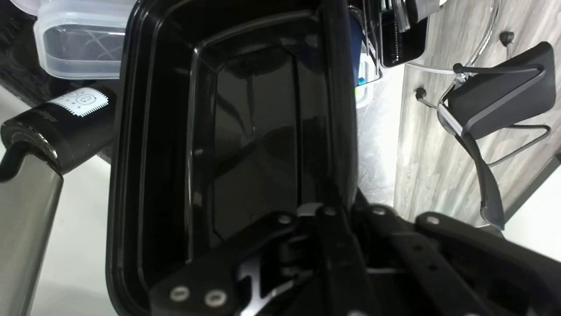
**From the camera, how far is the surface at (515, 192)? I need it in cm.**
About 445.2 centimetres.

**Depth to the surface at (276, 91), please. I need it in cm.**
22.2 centimetres, roughly.

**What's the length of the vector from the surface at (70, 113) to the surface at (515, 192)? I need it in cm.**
roughly 539.4 centimetres

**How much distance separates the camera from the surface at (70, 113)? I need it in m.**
0.356 metres from the camera.

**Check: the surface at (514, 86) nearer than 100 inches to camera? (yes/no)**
yes

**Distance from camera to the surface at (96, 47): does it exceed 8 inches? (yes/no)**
yes

